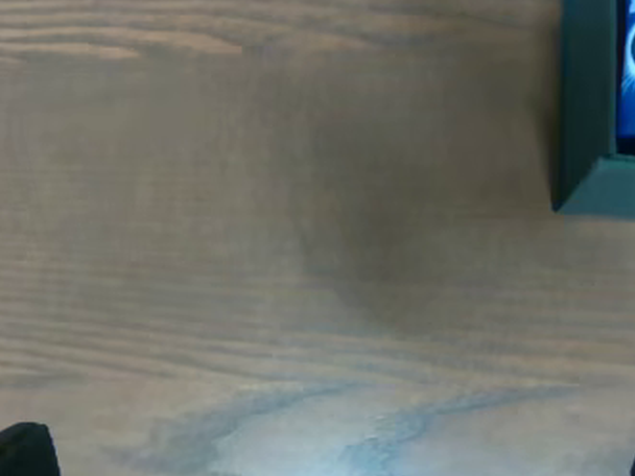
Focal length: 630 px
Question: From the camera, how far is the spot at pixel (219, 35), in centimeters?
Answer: The camera is 35.8 centimeters from the spot at pixel (219, 35).

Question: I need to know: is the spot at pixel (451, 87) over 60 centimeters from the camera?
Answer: Nope.

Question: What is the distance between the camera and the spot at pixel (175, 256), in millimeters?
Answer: Somewhere near 333 millimeters.

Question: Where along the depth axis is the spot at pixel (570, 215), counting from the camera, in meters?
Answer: Somewhere near 0.305 meters.

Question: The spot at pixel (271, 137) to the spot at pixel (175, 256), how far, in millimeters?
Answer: My estimate is 82 millimeters.

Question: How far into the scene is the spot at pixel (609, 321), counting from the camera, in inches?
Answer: I'd say 11.5 inches.

